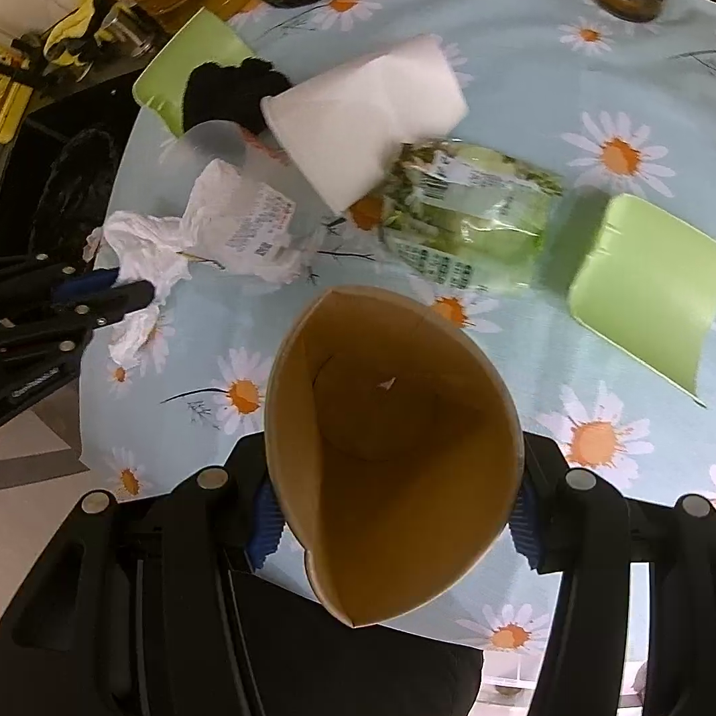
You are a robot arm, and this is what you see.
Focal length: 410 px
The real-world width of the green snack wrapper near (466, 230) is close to 3.3 inches.
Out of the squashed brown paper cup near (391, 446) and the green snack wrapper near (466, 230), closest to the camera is the squashed brown paper cup.
